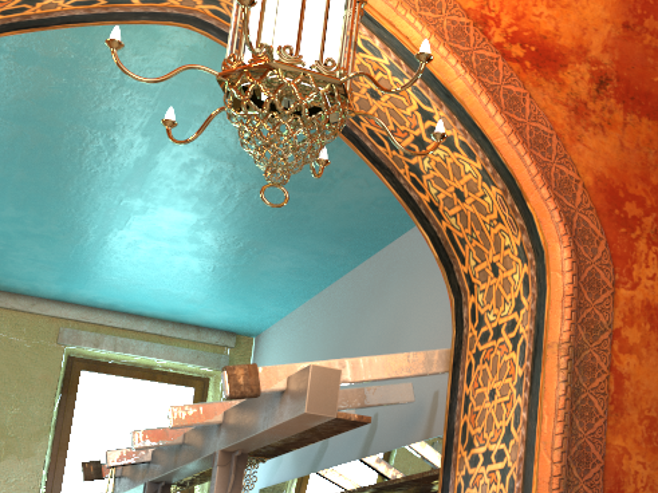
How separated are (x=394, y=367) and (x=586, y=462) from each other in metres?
1.50

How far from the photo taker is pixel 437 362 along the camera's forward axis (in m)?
6.62

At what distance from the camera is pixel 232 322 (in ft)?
41.5

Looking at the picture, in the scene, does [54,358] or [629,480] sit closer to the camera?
[629,480]

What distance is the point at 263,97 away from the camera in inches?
171

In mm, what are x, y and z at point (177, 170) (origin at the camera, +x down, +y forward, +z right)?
(-526, 8690, -1083)

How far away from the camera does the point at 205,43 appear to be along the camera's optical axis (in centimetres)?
681

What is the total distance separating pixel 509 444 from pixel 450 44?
1.99m

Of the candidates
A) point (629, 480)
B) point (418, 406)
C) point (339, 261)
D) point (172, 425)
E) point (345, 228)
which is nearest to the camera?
point (629, 480)

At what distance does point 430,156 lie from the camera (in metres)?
6.19

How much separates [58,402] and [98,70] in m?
5.95

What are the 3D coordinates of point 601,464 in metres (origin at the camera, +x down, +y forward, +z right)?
(1.05, 5.37, 1.33)

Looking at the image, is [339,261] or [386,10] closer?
[386,10]

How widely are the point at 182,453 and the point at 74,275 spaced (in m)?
3.70

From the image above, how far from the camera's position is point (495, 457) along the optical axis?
574 centimetres

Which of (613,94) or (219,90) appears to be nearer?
(613,94)

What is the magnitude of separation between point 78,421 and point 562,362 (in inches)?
319

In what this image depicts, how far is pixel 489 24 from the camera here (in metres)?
5.84

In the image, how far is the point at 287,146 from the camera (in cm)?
416

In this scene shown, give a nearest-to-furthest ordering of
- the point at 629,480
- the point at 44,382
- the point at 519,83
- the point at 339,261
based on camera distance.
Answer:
the point at 629,480
the point at 519,83
the point at 339,261
the point at 44,382

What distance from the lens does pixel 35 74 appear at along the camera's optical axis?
294 inches

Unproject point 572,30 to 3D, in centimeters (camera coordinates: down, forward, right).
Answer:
(-112, 599, 125)

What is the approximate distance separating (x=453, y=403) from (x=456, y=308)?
567 mm
